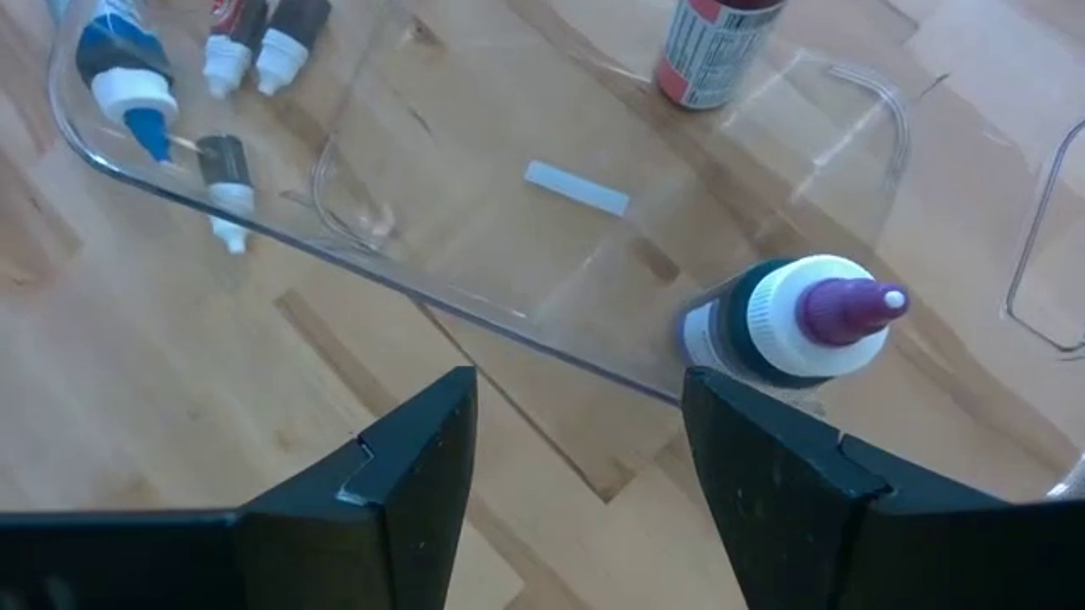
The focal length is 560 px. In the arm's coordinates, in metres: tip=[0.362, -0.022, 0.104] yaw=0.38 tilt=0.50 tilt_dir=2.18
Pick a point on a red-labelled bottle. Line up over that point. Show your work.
Red-labelled bottle: at (716, 49)
Where the gripper would land: (603, 385)
Error right in the image ≈ 0.040 m
Error up in the image ≈ 0.113 m
Image right, in the arm's axes = (cos(yaw), sin(yaw)) = (cos(0.38), sin(0.38)) = (0.929, 0.371)
Image up, in the arm's axes = (-sin(yaw), cos(yaw)) = (-0.371, 0.929)
Move = error right × image right + error up × image up = 0.040 × (0.929, 0.371) + 0.113 × (-0.371, 0.929) = (-0.005, 0.120) m
Target = tip + move = (0.362, -0.022) + (-0.005, 0.120) = (0.357, 0.098) m
Length of the move = √((-0.005)² + 0.120²) = 0.120 m
Lined up to begin with (within 0.02 m)? 0.120 ≥ 0.02, so no
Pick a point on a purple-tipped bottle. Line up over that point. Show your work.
Purple-tipped bottle: at (797, 319)
Where the gripper would land: (603, 385)
Error right in the image ≈ 0.043 m
Error up in the image ≈ 0.016 m
Image right, in the arm's axes = (cos(yaw), sin(yaw)) = (cos(0.38), sin(0.38)) = (0.929, 0.371)
Image up, in the arm's axes = (-sin(yaw), cos(yaw)) = (-0.371, 0.929)
Move = error right × image right + error up × image up = 0.043 × (0.929, 0.371) + 0.016 × (-0.371, 0.929) = (0.034, 0.031) m
Target = tip + move = (0.362, -0.022) + (0.034, 0.031) = (0.396, 0.009) m
Length of the move = √(0.034² + 0.031²) = 0.046 m
Lined up to begin with (within 0.02 m)? 0.046 ≥ 0.02, so no
